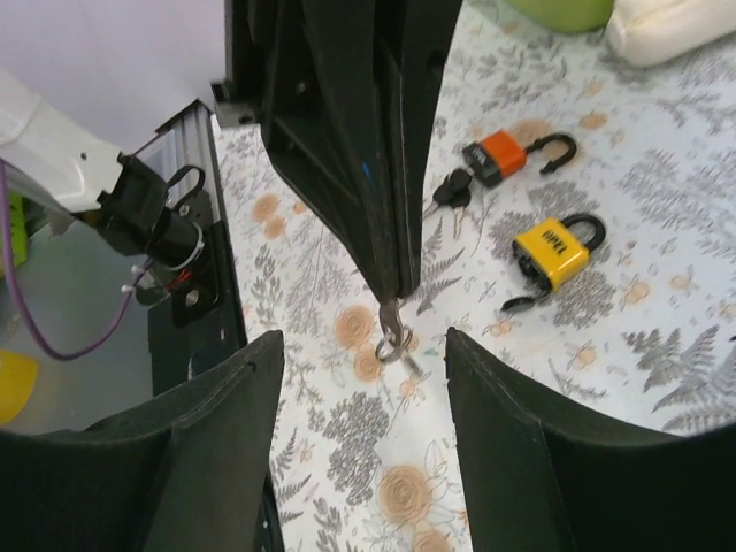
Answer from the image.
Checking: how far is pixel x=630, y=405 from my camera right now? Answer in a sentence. That's 11.3 in.
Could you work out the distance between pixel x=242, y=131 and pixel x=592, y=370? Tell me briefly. Looks like 21.5 in.
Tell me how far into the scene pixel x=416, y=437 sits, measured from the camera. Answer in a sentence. It's about 13.5 in away.
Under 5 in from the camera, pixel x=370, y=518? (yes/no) no
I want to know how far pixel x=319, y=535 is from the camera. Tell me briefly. Roughly 13.5 in from the viewpoint.
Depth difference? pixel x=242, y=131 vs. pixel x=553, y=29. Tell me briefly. 7.6 in, approximately.
